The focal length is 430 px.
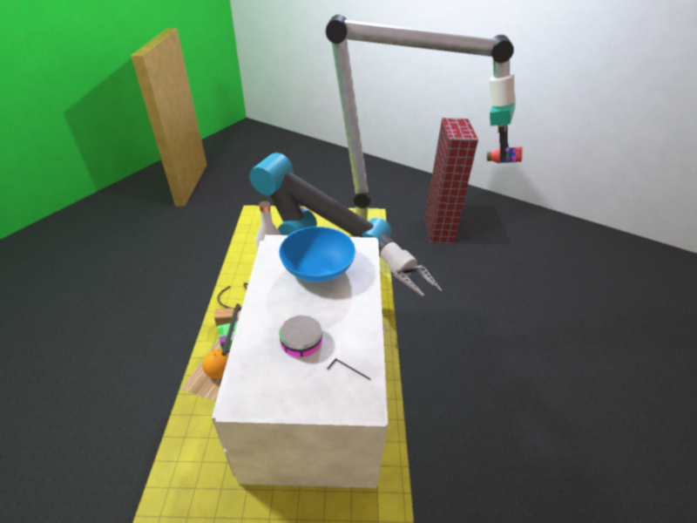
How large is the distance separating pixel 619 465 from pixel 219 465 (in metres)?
1.609

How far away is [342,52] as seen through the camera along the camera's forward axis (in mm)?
1145

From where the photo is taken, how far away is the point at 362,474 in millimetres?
860

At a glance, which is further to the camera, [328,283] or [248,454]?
[328,283]

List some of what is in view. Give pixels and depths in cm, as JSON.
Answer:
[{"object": "block", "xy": [223, 316], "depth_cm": 119.8}, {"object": "can", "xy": [301, 336], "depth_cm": 82.7}, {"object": "bottle", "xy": [510, 155], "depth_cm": 128.6}, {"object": "bowl", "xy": [317, 254], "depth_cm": 105.8}]

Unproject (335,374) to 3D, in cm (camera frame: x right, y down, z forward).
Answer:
(-2.4, 21.3, 80.5)

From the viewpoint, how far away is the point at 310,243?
1.063m

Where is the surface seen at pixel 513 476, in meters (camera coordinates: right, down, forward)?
(0.642, 0.835, 1.660)

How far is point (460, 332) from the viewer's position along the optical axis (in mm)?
2193

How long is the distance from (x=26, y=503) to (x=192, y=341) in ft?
2.761

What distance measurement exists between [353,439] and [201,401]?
0.464 metres

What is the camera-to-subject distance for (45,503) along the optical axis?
1.553m

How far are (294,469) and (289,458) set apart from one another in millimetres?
50

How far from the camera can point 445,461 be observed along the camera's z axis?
5.570 ft

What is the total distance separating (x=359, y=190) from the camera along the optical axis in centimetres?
142.1

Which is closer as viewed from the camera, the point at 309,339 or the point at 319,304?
the point at 309,339

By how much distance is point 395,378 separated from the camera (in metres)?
1.105

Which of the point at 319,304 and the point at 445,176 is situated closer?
the point at 319,304
